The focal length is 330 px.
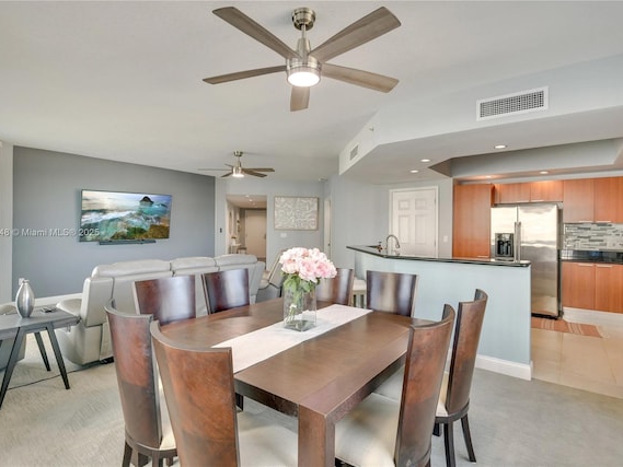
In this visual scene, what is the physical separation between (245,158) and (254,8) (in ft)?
13.2

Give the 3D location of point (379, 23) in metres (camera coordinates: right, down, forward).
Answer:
(0.30, -0.92, 1.45)

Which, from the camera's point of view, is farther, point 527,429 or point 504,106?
point 504,106

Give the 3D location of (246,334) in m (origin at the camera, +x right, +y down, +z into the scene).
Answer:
(-0.34, 0.54, 1.75)

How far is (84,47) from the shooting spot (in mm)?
2205

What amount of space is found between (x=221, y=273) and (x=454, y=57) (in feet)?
7.43

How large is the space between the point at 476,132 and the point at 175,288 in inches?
106

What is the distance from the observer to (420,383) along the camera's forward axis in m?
1.16

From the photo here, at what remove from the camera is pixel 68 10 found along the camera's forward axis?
1.83 meters

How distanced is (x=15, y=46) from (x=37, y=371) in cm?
255

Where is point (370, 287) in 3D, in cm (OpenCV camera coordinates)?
(45, 41, 249)

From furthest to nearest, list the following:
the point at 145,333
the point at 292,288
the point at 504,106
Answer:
1. the point at 504,106
2. the point at 292,288
3. the point at 145,333

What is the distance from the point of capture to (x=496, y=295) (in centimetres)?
301

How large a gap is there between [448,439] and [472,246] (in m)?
4.24

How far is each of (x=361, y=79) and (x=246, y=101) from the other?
153 cm

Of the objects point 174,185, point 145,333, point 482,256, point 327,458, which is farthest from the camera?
point 174,185

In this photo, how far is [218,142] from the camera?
468cm

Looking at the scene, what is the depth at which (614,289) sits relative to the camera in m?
4.39

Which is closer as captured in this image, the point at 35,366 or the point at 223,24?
the point at 223,24

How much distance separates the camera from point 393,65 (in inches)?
94.6

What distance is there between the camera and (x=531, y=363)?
9.65 ft

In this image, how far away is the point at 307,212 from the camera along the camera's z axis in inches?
328

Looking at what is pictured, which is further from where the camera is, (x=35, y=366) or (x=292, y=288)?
(x=35, y=366)
